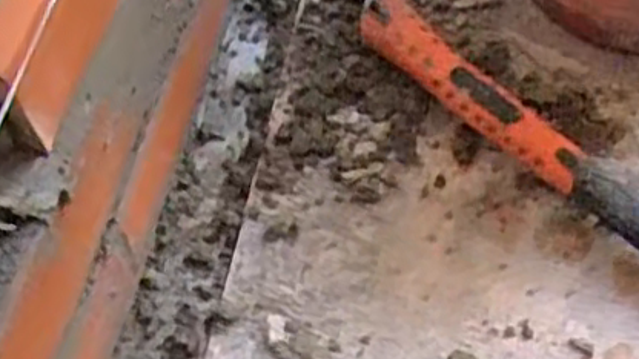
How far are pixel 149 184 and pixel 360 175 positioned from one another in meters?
0.12

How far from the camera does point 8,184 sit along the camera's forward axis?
0.39m

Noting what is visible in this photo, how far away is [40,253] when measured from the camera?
0.40 metres

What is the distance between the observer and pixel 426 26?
1.841ft

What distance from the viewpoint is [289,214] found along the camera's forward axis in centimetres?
53.6

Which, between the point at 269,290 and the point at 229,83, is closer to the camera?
the point at 269,290

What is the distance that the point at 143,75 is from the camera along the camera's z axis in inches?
18.70

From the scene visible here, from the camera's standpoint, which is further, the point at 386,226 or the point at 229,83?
the point at 229,83

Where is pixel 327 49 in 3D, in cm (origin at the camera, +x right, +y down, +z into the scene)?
(0.6, -7.9, 57.8)

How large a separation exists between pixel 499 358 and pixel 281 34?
24.2 cm

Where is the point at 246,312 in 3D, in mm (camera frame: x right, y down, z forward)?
(-40, 73, 512)

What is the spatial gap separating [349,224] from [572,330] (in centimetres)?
13.8

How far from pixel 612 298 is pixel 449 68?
0.524 feet

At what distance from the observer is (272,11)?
60.3 cm

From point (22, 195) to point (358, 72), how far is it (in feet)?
0.80

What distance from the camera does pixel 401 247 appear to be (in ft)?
1.72

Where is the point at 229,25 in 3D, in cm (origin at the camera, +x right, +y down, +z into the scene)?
(-5.6, -9.8, 60.7)

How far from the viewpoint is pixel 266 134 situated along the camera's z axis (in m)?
0.56

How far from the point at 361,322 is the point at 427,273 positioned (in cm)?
4.7

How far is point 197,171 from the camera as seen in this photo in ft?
1.85
